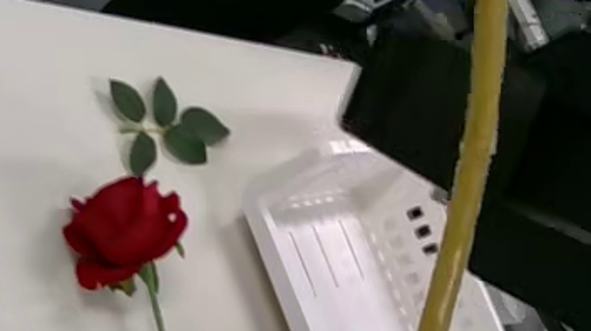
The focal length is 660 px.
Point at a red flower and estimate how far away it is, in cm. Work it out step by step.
Pixel: (113, 234)
Edges: (74, 251), (179, 207)
Size in the image = √((179 − 74)² + (251 − 207)²) = 114 px
Physical size ≈ 8.2 cm
Distance = focal length × physical size / size in the image = 660 × 8.2 / 114 = 47.5 cm
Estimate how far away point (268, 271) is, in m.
0.630
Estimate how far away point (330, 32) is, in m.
2.539
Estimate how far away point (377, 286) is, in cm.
81.0
